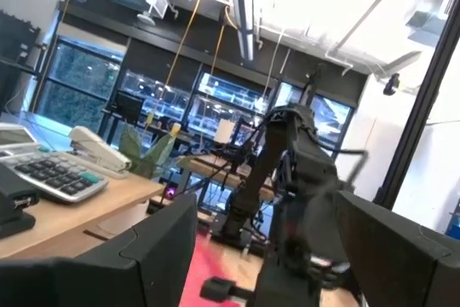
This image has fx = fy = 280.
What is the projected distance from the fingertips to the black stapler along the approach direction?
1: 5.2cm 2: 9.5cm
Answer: 2
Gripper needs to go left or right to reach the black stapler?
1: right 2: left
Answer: 2
